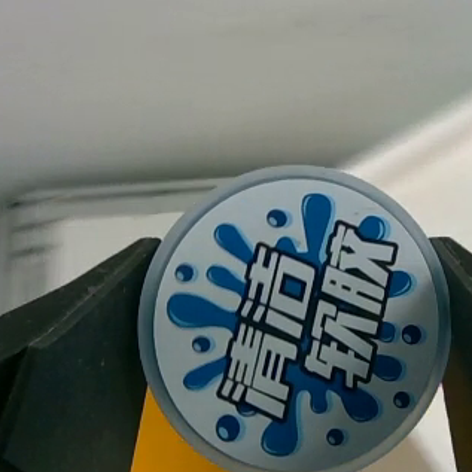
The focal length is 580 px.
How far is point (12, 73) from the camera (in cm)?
51.8
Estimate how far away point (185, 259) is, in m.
0.11
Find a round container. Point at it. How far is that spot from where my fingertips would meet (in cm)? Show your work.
Where the fingertips would meet: pixel (293, 251), depth: about 14.9 cm
Round container: pixel (294, 331), depth: about 10.9 cm
Forward = object depth - fingertip depth = 10.9 - 14.9 = -4.0 cm
Right of the fingertips: about 0.2 cm
Down from the fingertips: about 1.1 cm
Distance = sqrt(forward^2 + right^2 + down^2) = sqrt((-4.0)^2 + 0.2^2 + 1.1^2) = 4.2 cm
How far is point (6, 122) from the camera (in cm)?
56.5
